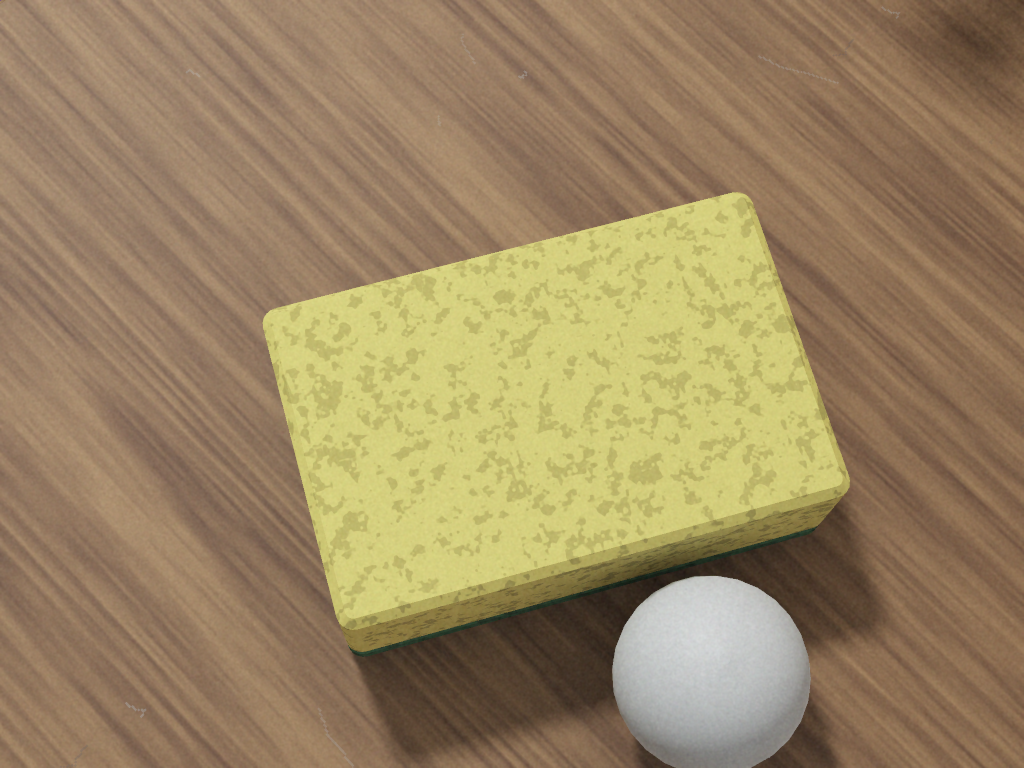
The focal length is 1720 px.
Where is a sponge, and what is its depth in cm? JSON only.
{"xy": [552, 421], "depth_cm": 37.3}
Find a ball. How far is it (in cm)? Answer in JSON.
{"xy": [711, 674], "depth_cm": 35.4}
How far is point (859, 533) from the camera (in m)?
0.407
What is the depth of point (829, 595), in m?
0.402
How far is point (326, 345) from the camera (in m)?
0.377
